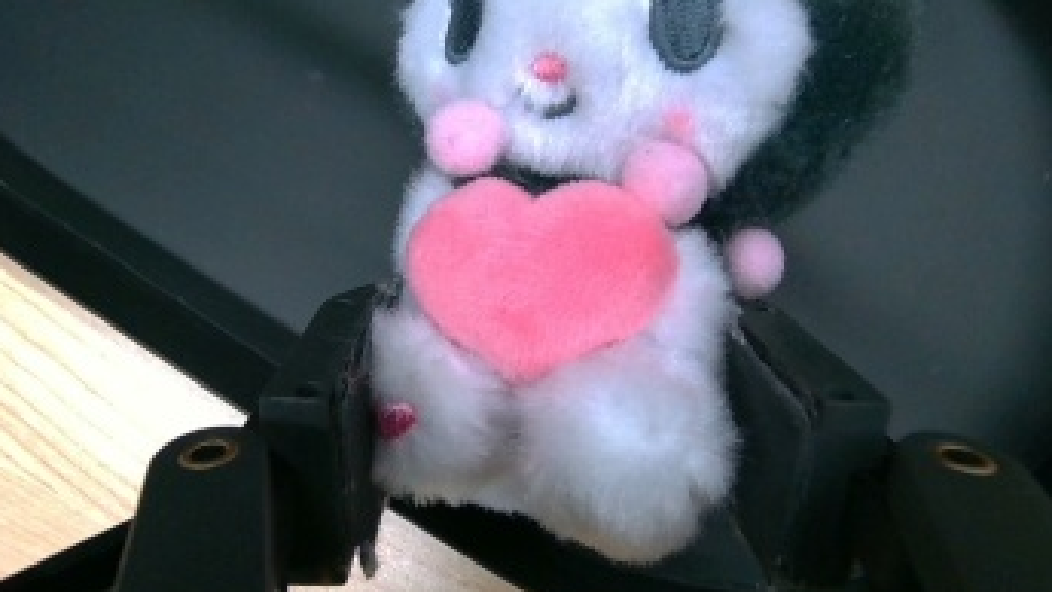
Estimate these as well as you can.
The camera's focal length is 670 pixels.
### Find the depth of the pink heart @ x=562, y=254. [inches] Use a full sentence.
In this image, the depth of the pink heart @ x=562, y=254 is roughly 3.0 inches.

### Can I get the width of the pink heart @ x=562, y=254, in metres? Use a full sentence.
To grasp the pink heart @ x=562, y=254, the gripper must open about 0.030 metres.

